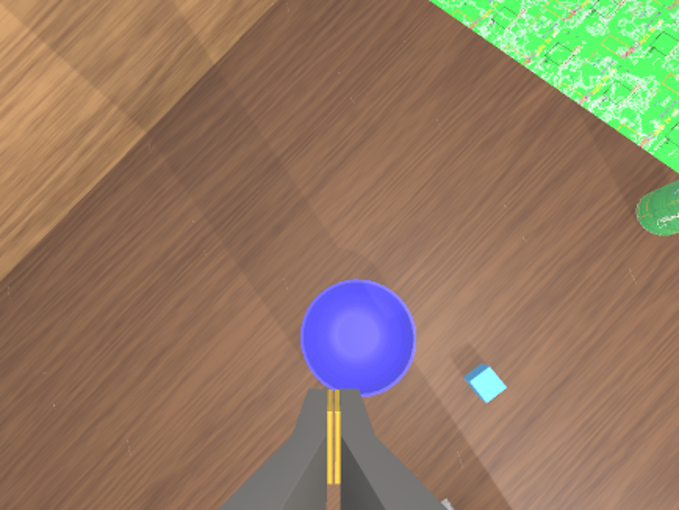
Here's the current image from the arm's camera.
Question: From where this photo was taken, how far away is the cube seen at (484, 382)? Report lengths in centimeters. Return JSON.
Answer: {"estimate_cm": 36.3}

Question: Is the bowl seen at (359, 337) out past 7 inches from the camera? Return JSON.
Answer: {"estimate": true}

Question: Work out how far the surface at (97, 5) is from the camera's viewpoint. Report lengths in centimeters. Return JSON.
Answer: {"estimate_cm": 35.0}

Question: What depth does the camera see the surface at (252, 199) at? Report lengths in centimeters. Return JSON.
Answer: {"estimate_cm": 45.8}

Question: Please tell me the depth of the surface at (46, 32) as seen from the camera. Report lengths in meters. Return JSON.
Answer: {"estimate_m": 0.332}

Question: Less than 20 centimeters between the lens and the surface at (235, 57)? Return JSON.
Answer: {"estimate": false}

